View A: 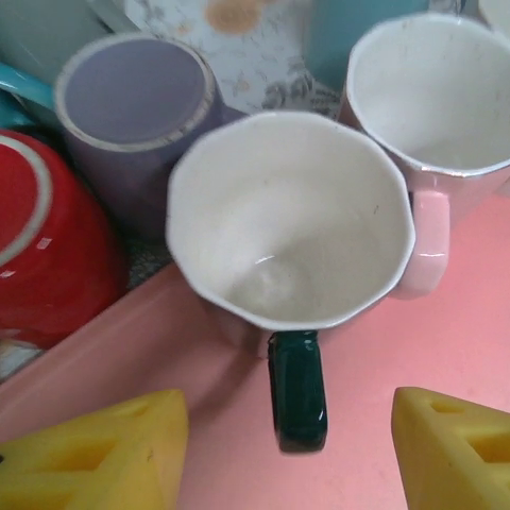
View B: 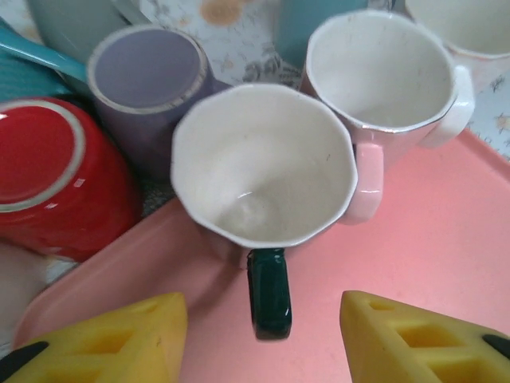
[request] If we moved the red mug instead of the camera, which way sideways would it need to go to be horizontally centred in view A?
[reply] Right.
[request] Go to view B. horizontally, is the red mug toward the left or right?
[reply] Left.
